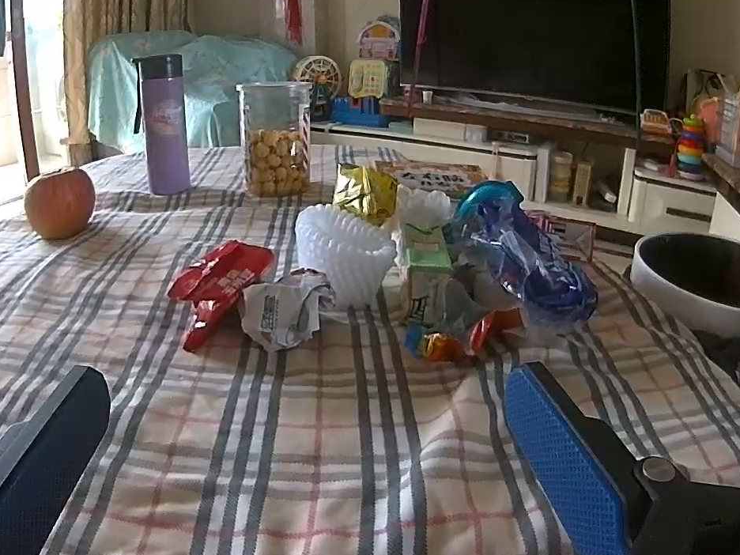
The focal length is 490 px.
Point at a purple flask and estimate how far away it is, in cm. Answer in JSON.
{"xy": [164, 127], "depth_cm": 64.6}
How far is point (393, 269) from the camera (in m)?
0.433
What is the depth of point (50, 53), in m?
2.322
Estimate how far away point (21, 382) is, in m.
0.282
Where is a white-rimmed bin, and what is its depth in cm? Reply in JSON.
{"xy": [718, 281], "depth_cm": 41.3}
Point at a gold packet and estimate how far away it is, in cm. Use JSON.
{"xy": [366, 194], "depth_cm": 38.7}
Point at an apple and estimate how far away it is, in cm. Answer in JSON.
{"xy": [59, 202], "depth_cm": 51.6}
